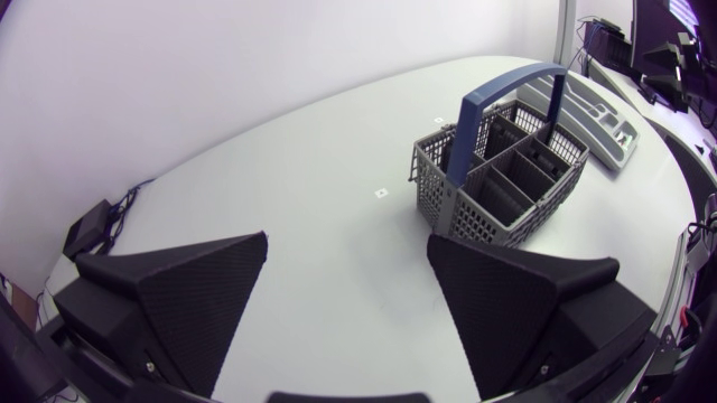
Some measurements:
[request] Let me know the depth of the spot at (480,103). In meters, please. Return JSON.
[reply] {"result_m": 0.169}
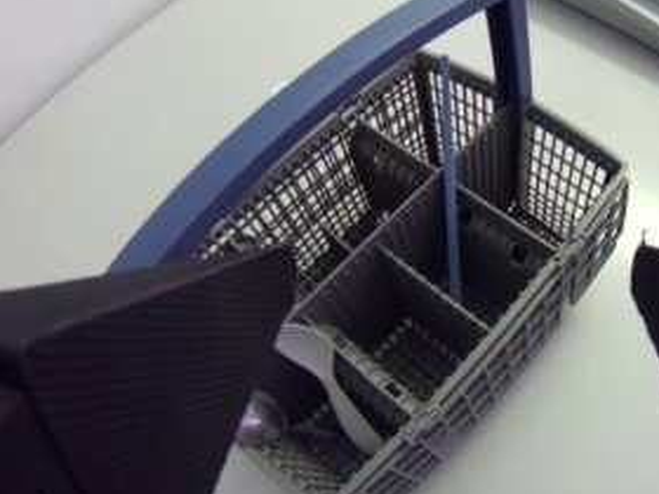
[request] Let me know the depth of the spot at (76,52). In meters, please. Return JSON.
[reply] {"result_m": 0.598}
